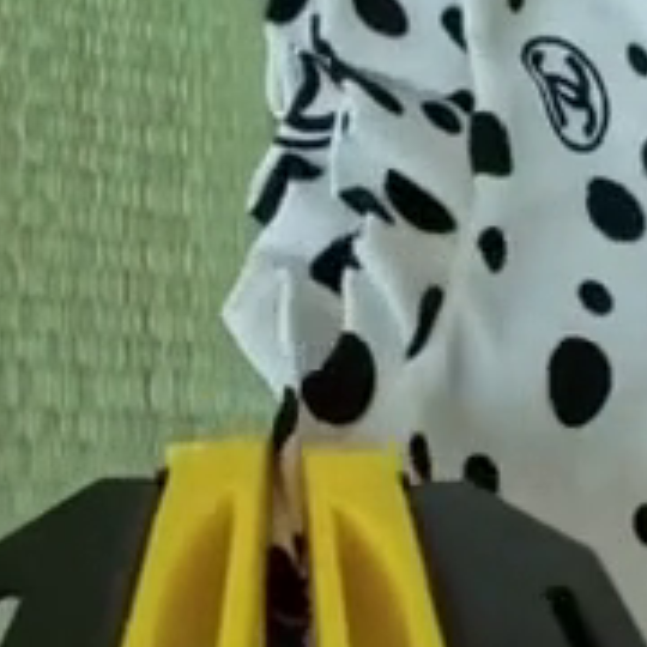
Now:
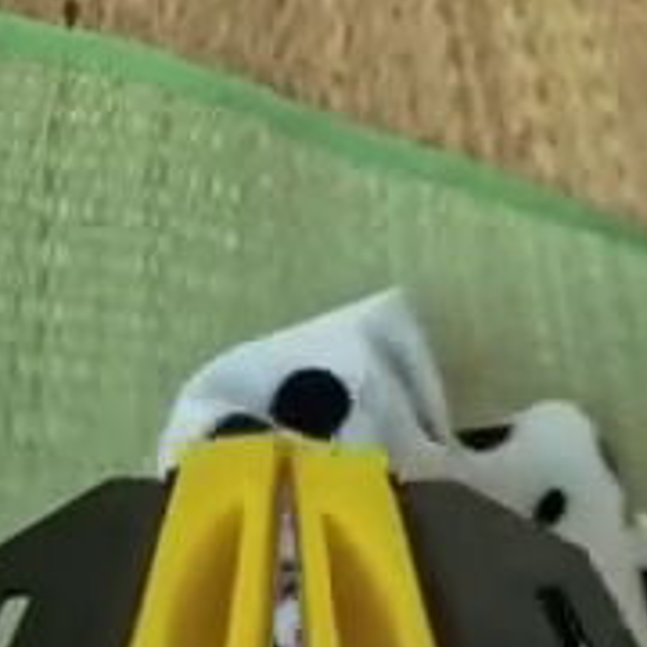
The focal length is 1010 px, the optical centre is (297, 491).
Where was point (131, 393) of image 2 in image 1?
out of view
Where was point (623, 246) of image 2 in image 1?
out of view
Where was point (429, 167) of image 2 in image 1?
out of view
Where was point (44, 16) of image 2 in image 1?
out of view
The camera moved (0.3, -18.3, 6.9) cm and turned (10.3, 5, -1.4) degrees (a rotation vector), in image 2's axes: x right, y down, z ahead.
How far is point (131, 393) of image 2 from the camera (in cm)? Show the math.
In image 1: out of view, so can't triangulate
Estimated depth ≈ 27.8 cm
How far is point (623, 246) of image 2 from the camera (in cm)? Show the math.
In image 1: out of view, so can't triangulate
Estimated depth ≈ 43.0 cm
